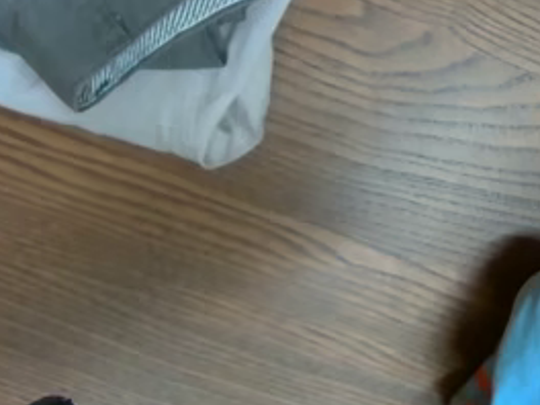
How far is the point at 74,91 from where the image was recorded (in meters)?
0.290

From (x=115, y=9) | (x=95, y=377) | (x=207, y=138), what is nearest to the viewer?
(x=115, y=9)

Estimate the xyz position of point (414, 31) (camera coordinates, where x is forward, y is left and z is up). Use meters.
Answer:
(0.354, -0.078, 0.093)

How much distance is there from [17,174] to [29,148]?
15 mm

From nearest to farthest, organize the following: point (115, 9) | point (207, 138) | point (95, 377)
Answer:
1. point (115, 9)
2. point (207, 138)
3. point (95, 377)

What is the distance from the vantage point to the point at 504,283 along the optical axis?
367 mm

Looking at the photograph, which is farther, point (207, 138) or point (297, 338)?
point (297, 338)

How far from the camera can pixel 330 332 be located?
14.71 inches

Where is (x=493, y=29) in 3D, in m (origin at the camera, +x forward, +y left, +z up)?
(0.352, -0.123, 0.096)

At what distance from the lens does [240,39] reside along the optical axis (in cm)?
31.1

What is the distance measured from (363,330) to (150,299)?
0.381 ft

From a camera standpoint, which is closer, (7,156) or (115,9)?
(115,9)

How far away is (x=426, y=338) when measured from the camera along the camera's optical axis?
37.3cm

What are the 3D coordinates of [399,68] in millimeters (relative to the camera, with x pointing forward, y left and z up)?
(356, -71, 73)

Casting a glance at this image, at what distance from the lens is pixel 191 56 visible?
0.304 metres

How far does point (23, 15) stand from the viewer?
0.284 metres

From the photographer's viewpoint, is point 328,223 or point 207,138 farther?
point 328,223

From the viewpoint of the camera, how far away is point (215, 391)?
0.379m

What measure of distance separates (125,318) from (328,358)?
111mm

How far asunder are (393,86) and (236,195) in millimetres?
103

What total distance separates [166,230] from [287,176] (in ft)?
0.227

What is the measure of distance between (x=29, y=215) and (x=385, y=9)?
21.4 centimetres

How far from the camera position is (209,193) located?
0.367 meters
